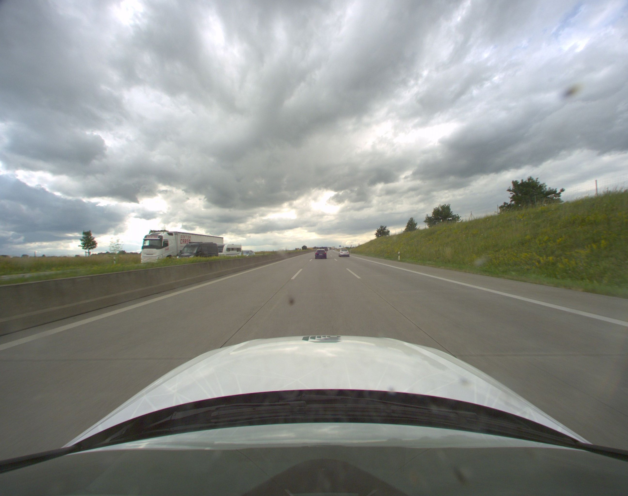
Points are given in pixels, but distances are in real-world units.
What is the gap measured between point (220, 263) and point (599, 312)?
49.7 ft

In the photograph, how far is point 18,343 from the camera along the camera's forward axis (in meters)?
3.98

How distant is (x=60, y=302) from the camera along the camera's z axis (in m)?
5.44

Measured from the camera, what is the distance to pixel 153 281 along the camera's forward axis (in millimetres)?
8430

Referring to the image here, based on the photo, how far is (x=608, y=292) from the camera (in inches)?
290

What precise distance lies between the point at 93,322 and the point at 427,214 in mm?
59577

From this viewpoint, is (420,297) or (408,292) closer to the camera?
(420,297)

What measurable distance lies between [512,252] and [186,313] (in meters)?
20.4

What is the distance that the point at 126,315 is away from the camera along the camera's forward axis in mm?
5539

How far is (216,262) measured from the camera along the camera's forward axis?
13.6 meters

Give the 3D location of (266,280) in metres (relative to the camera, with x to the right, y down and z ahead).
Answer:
(-2.63, 1.66, 11.81)

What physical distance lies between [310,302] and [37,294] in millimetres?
6017

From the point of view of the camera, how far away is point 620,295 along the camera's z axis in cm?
689

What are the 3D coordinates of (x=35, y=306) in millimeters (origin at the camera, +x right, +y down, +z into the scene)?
(-5956, 1245, 4951)

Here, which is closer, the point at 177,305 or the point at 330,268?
the point at 177,305

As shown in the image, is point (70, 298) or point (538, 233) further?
point (538, 233)

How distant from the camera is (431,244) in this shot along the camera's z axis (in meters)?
31.0

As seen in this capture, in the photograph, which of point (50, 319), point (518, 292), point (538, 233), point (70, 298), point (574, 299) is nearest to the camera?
point (50, 319)

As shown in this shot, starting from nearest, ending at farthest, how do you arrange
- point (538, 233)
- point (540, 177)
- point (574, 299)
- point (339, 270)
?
point (574, 299)
point (339, 270)
point (538, 233)
point (540, 177)

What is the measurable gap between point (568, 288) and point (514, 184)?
30176mm

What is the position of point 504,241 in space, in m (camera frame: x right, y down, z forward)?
(14.88, -0.39, 18.79)

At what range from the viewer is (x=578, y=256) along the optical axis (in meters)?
12.2

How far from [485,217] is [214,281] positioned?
107ft
